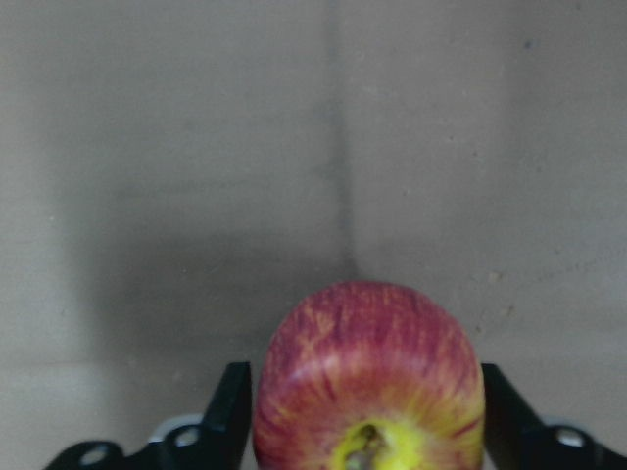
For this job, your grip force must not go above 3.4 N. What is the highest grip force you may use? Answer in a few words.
3.4 N

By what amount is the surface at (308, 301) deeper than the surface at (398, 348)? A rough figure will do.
Around 2 cm deeper.

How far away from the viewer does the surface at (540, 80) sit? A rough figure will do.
Depth: 15 cm.

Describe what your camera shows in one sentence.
A red and yellow apple sits between two black gripper fingers in front of a plain greyish surface.

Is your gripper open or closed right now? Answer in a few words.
Partly open, around an apple

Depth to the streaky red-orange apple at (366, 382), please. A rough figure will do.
It's roughly 11 cm from the lens.

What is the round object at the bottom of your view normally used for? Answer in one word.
Eating

